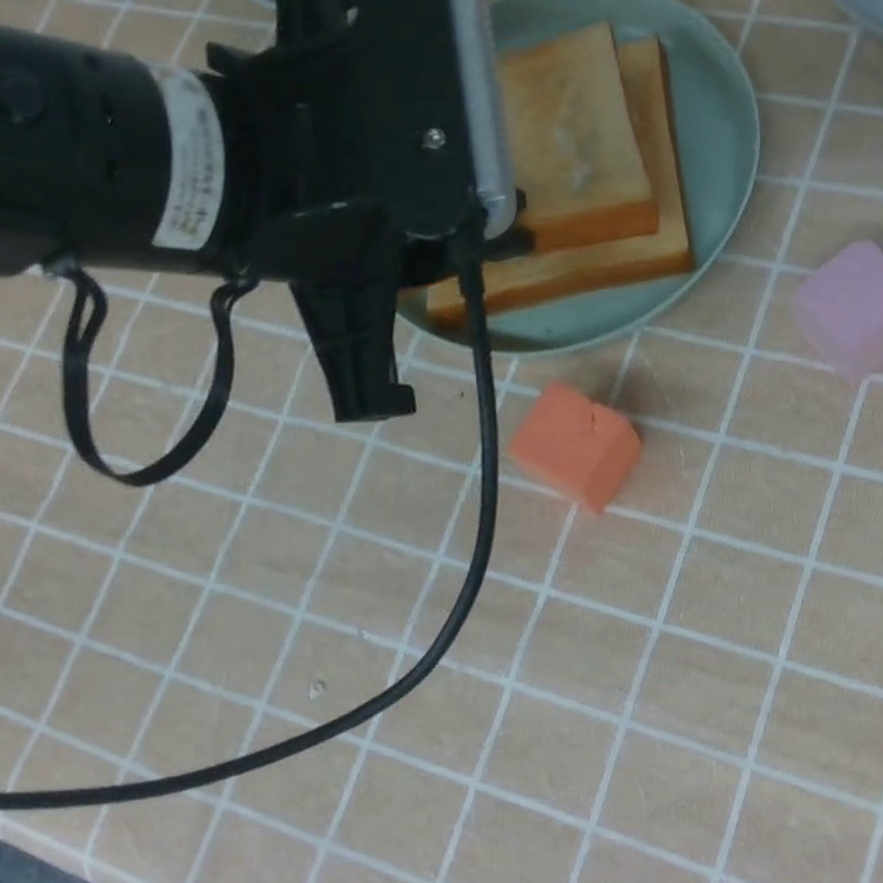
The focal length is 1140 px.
Assuming the orange-red cube at [576, 442] stays put, should the pink cube at [862, 300] be carried down or up in the picture to reach it?
A) down B) up
A

Given that the pink cube at [862, 300] won't move, must the orange-red cube at [576, 442] go left or right to reach it?
A) right B) left
A

Does the orange-red cube at [576, 442] measure under 2.8cm across?
A) Yes B) No
B

So in this shot, is the pink cube at [862, 300] right or left of the plate at [582, 319]?
A) left B) right
B

The pink cube at [862, 300] doesn't move. Which way, right or left, does the golden-brown toast slice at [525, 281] need to travel in the image to reach it?
A) right B) left
A

To land on the orange-red cube at [576, 442], should the golden-brown toast slice move up or down on screen?
A) up B) down
B

